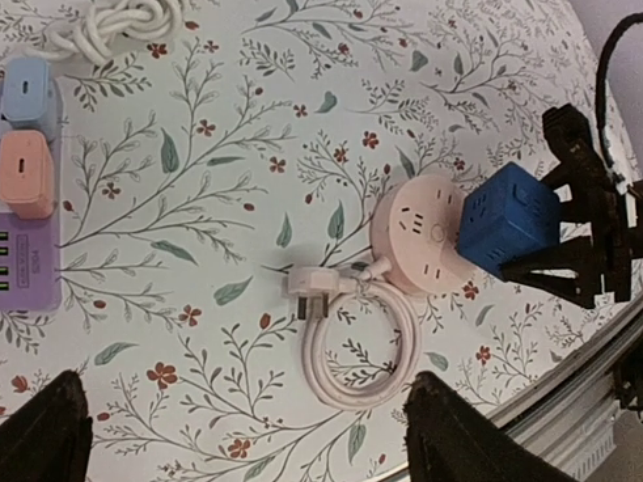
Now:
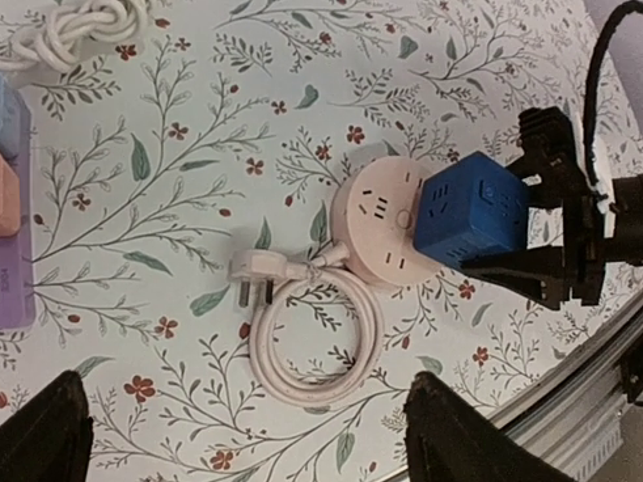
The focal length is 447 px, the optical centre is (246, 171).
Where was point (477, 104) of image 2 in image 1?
[481, 117]
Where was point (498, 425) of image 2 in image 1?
[498, 424]
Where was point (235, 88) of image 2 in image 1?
[259, 90]
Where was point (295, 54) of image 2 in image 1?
[315, 62]
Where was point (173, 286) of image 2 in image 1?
[198, 275]
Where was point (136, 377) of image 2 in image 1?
[159, 364]
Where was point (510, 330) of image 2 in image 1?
[510, 331]
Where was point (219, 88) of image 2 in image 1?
[245, 90]
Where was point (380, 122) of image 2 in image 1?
[393, 129]
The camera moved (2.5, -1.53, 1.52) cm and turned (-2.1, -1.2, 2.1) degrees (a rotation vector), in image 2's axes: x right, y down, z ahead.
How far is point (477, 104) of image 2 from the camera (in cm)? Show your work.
Same point in image 1: (481, 117)
Lens distortion: too large to triangulate
Depth by eye ≈ 41.3 cm
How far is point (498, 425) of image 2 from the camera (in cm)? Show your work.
Same point in image 1: (498, 424)
Lens distortion: too large to triangulate
Depth by eye ≈ 32.5 cm
